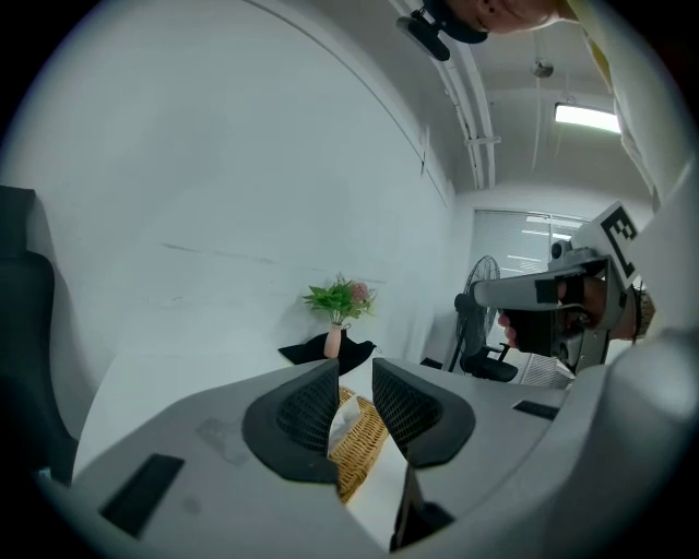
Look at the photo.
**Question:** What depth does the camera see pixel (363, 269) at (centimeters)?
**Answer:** around 81.4 centimeters

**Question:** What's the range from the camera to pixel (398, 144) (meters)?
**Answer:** around 0.892 meters

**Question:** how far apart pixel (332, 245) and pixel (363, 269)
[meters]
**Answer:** around 0.228 meters

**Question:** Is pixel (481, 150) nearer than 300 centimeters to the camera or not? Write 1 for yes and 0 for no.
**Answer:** 1

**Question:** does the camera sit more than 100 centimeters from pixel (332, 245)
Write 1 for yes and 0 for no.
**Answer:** 0

